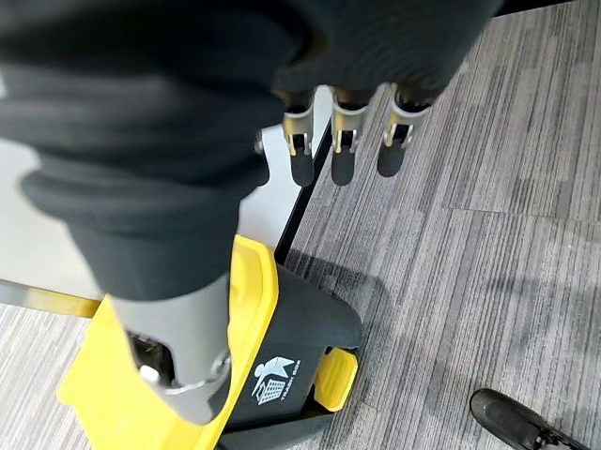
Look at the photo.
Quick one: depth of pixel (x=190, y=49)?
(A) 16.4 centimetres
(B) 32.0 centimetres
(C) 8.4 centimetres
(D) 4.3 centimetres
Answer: D
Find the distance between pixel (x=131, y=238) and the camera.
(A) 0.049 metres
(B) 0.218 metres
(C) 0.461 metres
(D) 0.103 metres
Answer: A
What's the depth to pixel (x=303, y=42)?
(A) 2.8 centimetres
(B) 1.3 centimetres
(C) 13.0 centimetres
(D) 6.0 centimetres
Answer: D
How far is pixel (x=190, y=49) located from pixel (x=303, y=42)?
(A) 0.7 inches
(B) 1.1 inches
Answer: B
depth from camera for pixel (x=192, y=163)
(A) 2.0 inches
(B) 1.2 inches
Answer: A
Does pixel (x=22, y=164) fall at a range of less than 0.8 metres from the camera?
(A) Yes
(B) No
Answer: A
